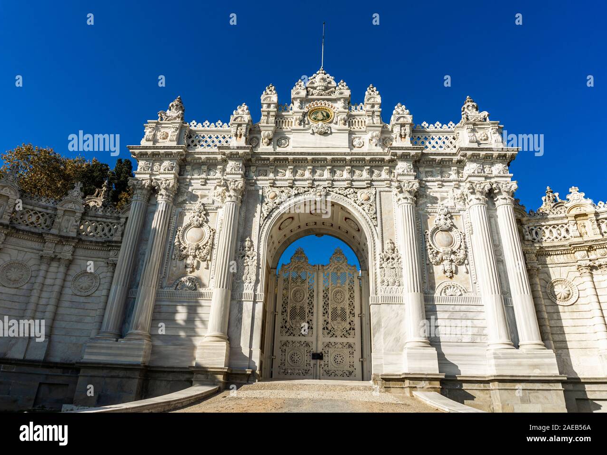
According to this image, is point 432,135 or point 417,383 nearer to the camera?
point 417,383

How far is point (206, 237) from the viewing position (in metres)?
15.8

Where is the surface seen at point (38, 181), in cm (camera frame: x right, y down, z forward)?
(-1780, -313, 2545)

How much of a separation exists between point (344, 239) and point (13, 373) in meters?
14.4

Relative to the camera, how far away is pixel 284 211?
16191mm

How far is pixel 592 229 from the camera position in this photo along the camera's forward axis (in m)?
15.1

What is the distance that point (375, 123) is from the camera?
1738cm

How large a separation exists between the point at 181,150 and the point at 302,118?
19.0 feet

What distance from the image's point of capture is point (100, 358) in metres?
13.1

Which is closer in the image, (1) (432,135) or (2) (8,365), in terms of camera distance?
(2) (8,365)

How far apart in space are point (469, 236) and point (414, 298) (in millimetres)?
3780

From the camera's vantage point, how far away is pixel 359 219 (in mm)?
16006

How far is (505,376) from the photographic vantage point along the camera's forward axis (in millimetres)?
12481

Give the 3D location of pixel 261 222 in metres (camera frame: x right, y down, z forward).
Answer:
(-1.78, -0.22, 16.02)

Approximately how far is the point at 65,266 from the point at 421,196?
49.8ft

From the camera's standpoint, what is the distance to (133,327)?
13.9 meters

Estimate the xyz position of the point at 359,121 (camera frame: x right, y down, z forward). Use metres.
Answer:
(2.63, -5.01, 17.82)

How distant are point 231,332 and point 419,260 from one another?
780cm

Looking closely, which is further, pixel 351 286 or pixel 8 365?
pixel 351 286

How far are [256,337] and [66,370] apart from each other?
716 cm

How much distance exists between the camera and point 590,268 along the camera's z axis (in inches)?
578
